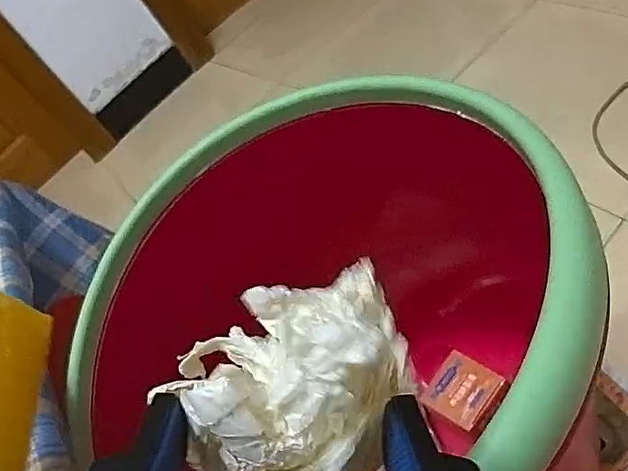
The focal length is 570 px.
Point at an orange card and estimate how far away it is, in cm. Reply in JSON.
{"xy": [463, 390], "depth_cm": 36.4}
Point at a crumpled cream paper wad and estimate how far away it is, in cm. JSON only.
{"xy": [303, 397], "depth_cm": 12.1}
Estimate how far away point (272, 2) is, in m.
1.90
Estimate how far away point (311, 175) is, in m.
0.31
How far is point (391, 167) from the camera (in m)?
0.29
